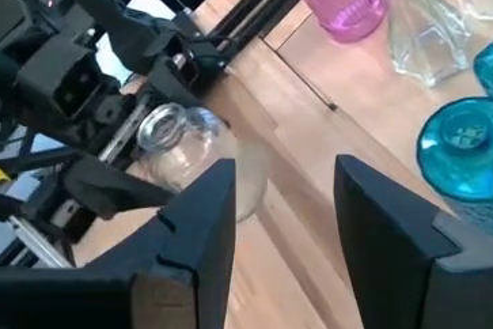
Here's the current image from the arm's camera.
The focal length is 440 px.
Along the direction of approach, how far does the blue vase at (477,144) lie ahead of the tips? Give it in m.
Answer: Something like 0.112 m.
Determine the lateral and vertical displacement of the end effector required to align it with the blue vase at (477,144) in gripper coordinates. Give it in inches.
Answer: Go 4.4 in to the right and 1.8 in down.
